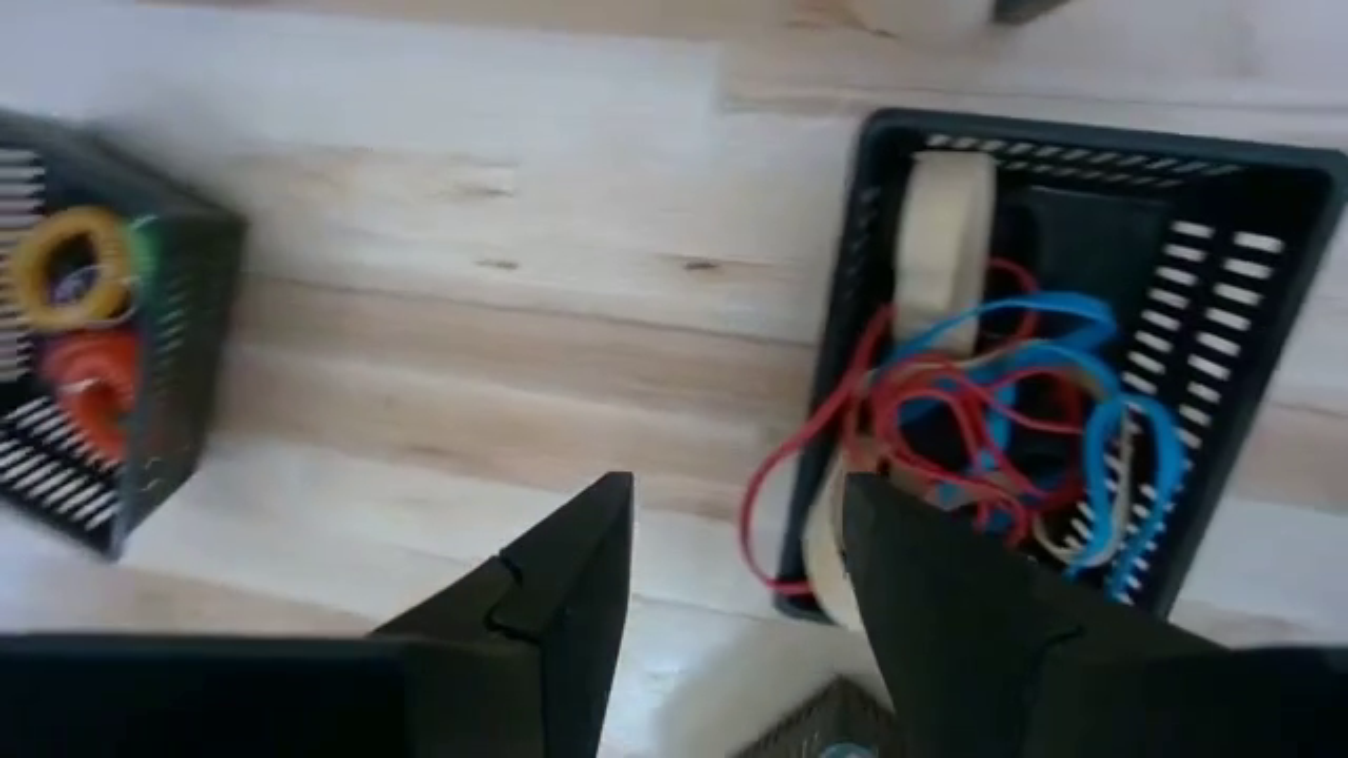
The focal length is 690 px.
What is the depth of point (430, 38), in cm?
23.6
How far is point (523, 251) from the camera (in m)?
0.256
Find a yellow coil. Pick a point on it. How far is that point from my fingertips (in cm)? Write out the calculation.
Where the fingertips would meet: at (741, 499), depth ≈ 10.9 cm
Yellow coil: at (91, 222), depth ≈ 27.0 cm
Forward = object depth − fingertip depth = 27.0 − 10.9 = 16.1 cm
Right of the fingertips ≈ -24.4 cm
Down from the fingertips ≈ -8.3 cm
Distance = √(forward² + right² + down²) = √(16.1² + (-24.4)² + (-8.3)²) = 30.4 cm
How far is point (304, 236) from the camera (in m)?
0.271
